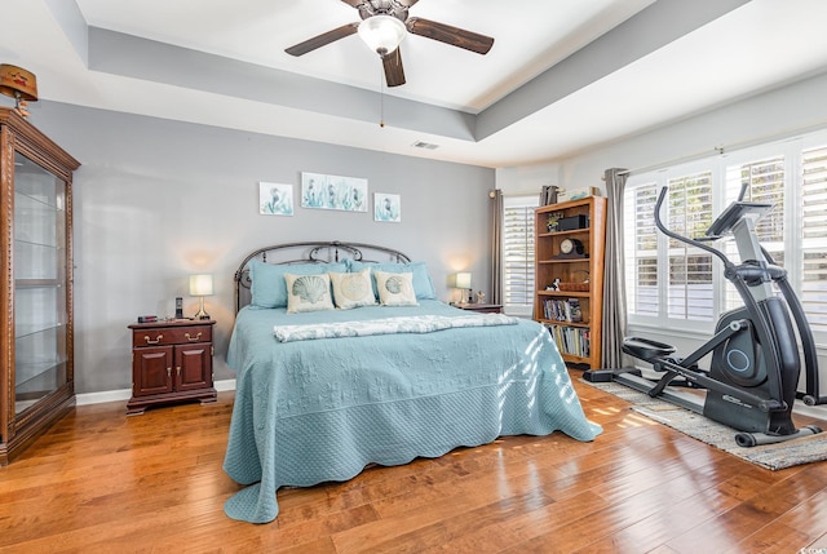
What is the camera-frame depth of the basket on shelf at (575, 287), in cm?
452.0
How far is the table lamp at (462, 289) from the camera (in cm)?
468.4
